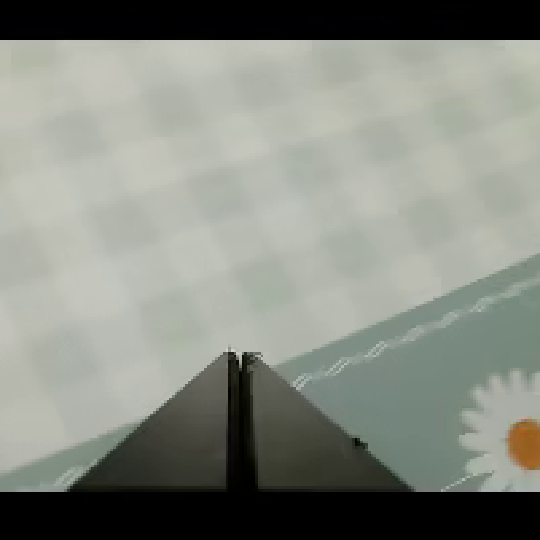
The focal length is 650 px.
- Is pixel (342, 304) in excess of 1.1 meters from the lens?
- No
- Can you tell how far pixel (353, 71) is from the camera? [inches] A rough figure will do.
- Around 21 inches
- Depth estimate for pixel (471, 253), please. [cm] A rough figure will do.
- Around 53 centimeters
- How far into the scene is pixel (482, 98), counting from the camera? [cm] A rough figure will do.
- Around 57 centimeters
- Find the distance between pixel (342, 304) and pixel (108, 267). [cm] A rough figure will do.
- Around 17 centimeters
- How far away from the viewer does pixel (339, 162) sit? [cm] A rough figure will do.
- Around 51 centimeters
